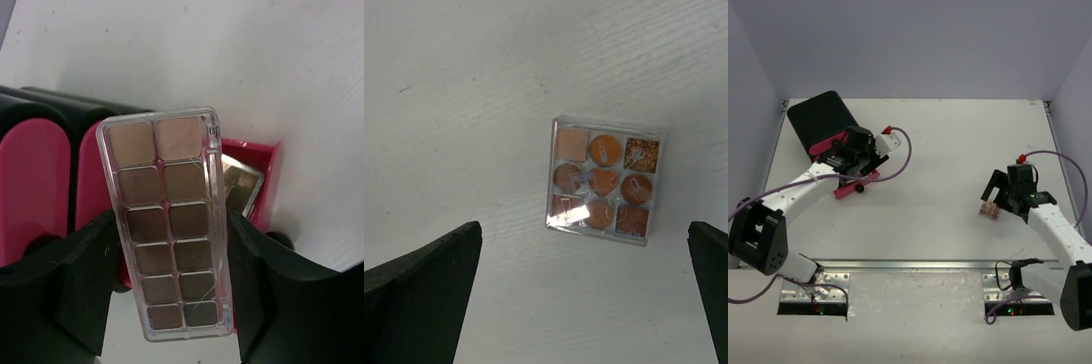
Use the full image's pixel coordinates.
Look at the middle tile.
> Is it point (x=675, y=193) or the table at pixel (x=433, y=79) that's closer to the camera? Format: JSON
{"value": "point (x=675, y=193)"}
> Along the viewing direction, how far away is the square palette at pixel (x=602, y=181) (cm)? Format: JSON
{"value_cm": 20.4}
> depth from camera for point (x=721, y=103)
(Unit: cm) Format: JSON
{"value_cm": 17.7}
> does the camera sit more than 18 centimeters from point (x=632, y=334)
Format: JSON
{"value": true}
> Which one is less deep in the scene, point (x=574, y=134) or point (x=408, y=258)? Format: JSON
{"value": "point (x=408, y=258)"}
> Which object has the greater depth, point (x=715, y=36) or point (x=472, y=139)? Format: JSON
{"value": "point (x=472, y=139)"}
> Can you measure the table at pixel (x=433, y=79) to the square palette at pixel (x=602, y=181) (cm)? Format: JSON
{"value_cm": 12.6}
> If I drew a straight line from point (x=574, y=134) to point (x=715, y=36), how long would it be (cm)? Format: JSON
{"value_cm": 9.2}
